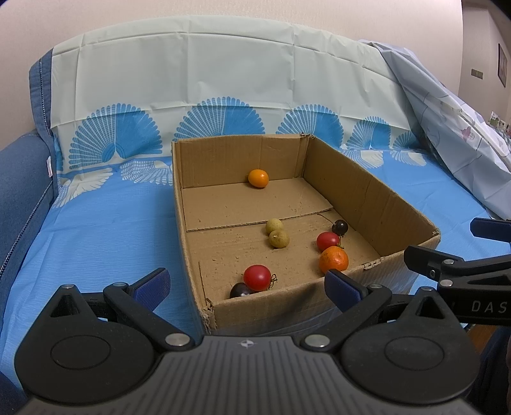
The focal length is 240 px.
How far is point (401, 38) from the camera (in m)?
0.791
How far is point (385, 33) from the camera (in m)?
0.760
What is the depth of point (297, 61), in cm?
61.9
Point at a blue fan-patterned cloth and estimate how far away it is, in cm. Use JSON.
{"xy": [96, 229], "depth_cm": 37.9}
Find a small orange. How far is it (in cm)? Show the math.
Location: (258, 178)
Edge pixels: (248, 174), (268, 181)
Size in the image = √((268 - 248)² + (181 - 174)²) = 21 px
Actual size ≈ 4.3 cm
Depth = focal length × actual size / size in the image = 240 × 4.3 / 21 = 49.1 cm
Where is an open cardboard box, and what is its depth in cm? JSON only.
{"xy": [377, 197], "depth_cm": 32.2}
